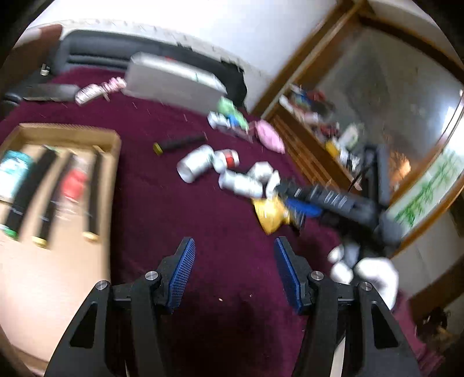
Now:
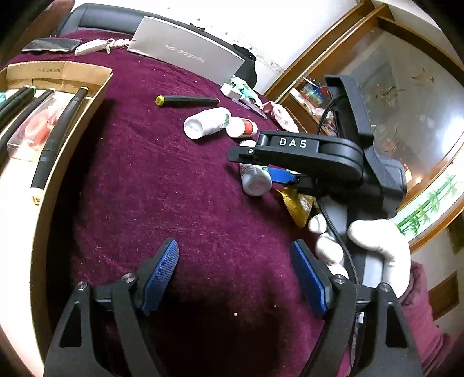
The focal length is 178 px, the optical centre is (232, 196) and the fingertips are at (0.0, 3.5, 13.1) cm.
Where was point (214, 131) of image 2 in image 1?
[202, 172]
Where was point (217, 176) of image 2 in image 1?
[208, 208]
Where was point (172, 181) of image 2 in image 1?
[176, 217]
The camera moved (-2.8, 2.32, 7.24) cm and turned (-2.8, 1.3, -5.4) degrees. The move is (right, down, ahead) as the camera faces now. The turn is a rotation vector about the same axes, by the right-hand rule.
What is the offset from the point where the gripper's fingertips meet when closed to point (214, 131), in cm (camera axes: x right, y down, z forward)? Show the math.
Match in image 1: (202, 172)
Lens distortion: too large to triangulate
Depth ≈ 22.7 cm
Right of the camera ≈ -2.4 cm
Down from the camera ≈ -8.8 cm
Offset = (right, down, depth) - fingertips = (-2.4, -8.8, 22.7) - (0.0, 3.5, 13.1) = (-2.4, -12.3, 9.6) cm
If I closed now, would that point be between the fingertips? no
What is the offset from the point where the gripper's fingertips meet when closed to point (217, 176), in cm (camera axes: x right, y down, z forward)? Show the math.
Match in image 1: (208, 208)
Lens distortion: small
With the camera's turn undone = (208, 208) rotated by (2.8, -1.3, 5.4) degrees = (203, 197)
Disparity in y = 197 - 176 = 21 px
Pixels from centre = 197 - 196 = 1 px
Depth = (focal length * move down - pixels from centre * move ahead) / disparity = (178 * 2.32 - 1 * 7.24) / 21 = (412.96 - 7.24) / 21 = 405.72 / 21 = 19.3 cm
Right of the camera = (x - centre x) * depth / focal length = (217 - 232) * 19.3 / 178 = -1.6 cm
Down from the camera = (y - centre y) * depth / focal length = (176 - 196) * 19.3 / 178 = -2.2 cm
Offset = (right, down, depth) - fingertips = (-1.6, -2.2, 19.3) - (0.0, 3.5, 13.1) = (-1.6, -5.7, 6.2) cm
If I closed now, would that point be between the fingertips? no
